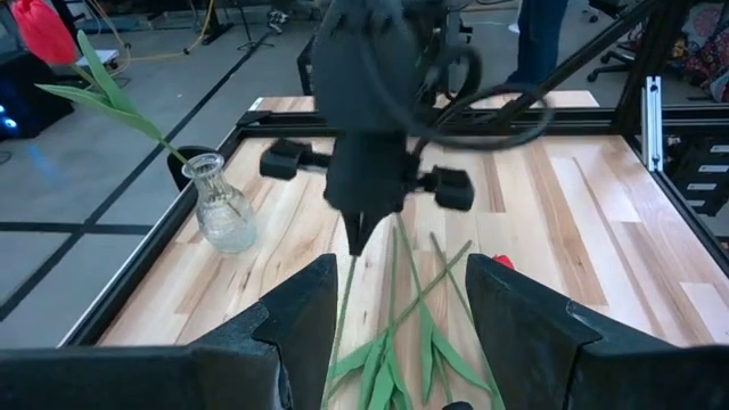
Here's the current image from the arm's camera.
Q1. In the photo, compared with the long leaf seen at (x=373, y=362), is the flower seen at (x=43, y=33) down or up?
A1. up

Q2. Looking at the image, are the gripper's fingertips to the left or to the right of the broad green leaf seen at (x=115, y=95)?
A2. right

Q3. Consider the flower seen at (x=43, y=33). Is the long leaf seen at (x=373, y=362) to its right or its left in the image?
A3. right

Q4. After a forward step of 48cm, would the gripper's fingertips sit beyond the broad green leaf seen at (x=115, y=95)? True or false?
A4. true

